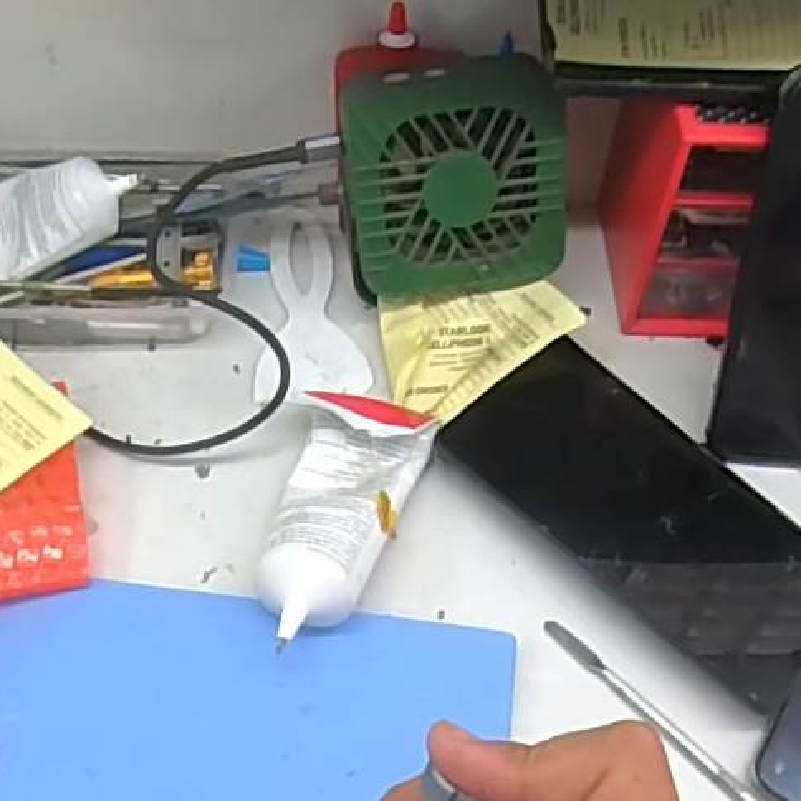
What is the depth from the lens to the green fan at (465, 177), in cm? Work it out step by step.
Opposite edges: (452, 57), (451, 294)
Actual size across the view: about 11.0 cm
Size in pixels = sqrt((452 - 451)^2 + (294 - 57)^2) = 237 px
Focal length: about 950 px
Distance from the camera = focal length * actual size / size in pixels = 950 * 11.0 / 237 = 44.1 cm
